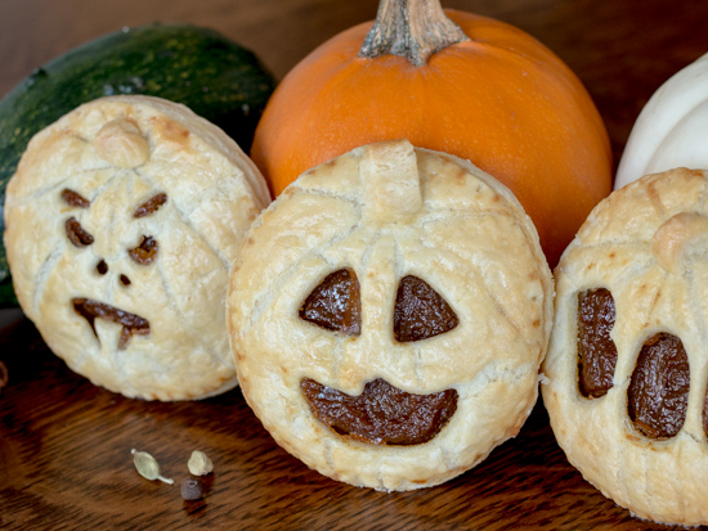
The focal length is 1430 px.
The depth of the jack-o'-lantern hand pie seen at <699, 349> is 0.368 metres.
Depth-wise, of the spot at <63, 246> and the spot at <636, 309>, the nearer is the spot at <636, 309>.
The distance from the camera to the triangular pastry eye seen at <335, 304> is 0.392 metres.
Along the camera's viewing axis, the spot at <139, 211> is 0.427 metres out.
